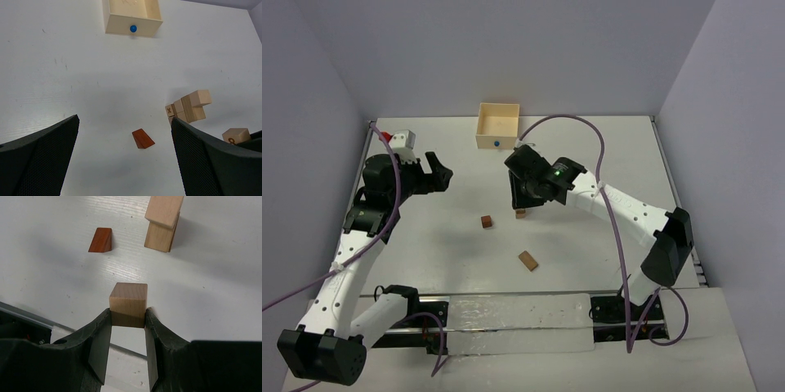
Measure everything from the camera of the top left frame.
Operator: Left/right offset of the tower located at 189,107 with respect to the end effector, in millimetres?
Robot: 136 millimetres to the right or so.
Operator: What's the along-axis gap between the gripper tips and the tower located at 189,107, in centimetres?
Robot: About 13.4 centimetres along the axis.
